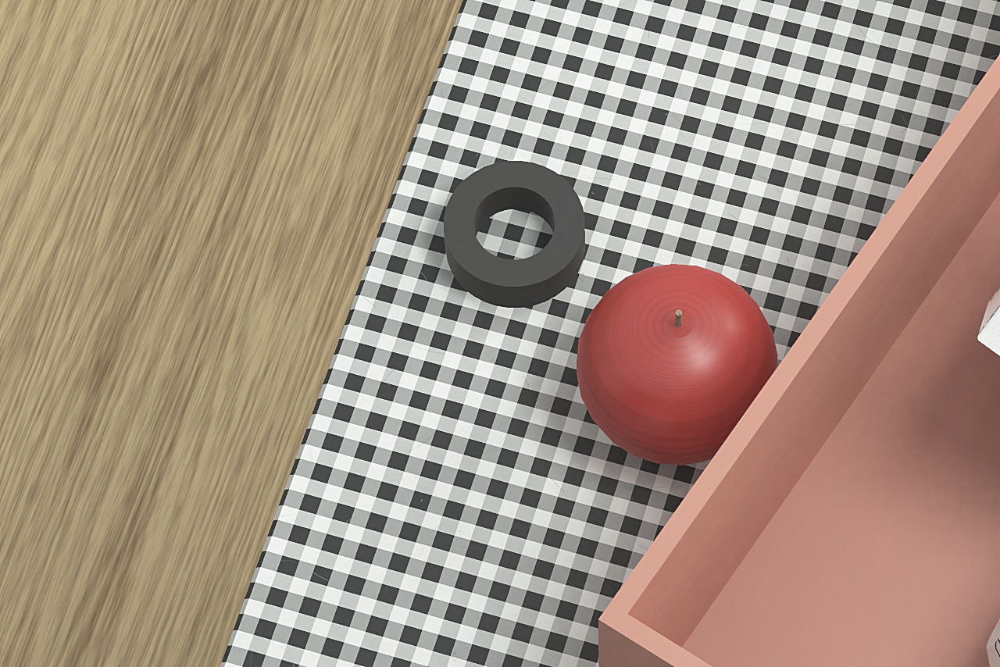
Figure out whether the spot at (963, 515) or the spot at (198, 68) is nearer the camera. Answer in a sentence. From the camera's viewpoint, the closer of the spot at (198, 68) and the spot at (963, 515) is the spot at (963, 515).
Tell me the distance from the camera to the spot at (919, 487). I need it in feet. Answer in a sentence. From where the picture was taken, the spot at (919, 487) is about 4.7 ft away.
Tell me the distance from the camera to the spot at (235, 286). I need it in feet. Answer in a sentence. From the lens, the spot at (235, 286) is about 7.1 ft away.
